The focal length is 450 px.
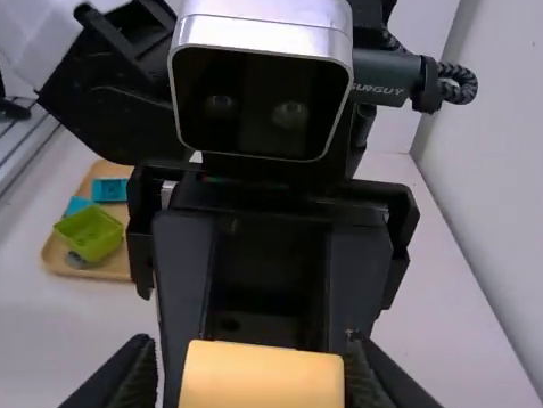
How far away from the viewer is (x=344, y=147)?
0.14 metres

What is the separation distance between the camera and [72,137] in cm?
78.8

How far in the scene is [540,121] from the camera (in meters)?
0.56

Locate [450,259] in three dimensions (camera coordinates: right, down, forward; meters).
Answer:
(0.254, 0.079, 0.655)

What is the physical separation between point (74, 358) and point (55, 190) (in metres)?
0.31

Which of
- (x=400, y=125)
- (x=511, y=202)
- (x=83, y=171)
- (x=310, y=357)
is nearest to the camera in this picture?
(x=310, y=357)

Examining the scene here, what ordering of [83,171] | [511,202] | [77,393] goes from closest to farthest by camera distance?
[77,393] < [511,202] < [83,171]

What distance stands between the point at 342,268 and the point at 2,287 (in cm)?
50.4

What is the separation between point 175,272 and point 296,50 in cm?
6.8

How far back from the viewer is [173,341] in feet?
0.38

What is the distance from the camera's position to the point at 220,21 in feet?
0.32

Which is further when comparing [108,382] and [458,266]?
[458,266]

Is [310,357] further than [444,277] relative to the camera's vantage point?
No

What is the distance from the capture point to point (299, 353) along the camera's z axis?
95 mm

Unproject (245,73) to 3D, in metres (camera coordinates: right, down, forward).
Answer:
(-0.006, -0.030, 0.103)

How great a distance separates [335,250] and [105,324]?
0.42 m

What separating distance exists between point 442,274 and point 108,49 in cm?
55.4

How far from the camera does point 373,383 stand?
0.07m

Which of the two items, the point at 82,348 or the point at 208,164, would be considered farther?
the point at 82,348

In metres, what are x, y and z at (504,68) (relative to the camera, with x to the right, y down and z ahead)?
(0.329, -0.191, 0.643)

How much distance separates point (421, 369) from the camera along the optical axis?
1.622 feet

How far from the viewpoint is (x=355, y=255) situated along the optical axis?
0.440ft

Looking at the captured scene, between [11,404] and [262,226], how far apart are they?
0.39m
